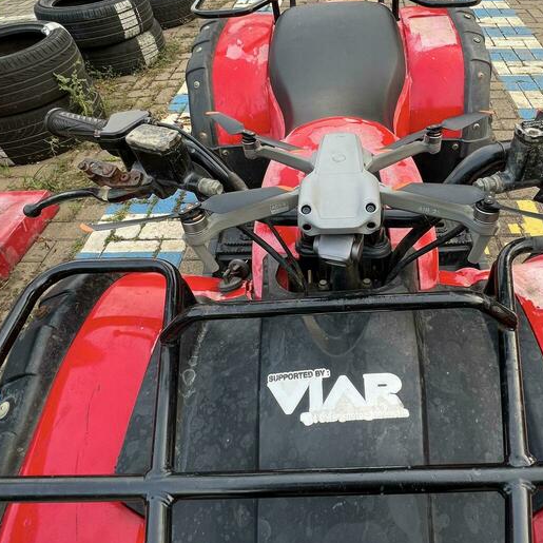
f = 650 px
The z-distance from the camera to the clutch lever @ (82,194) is 61 cm.
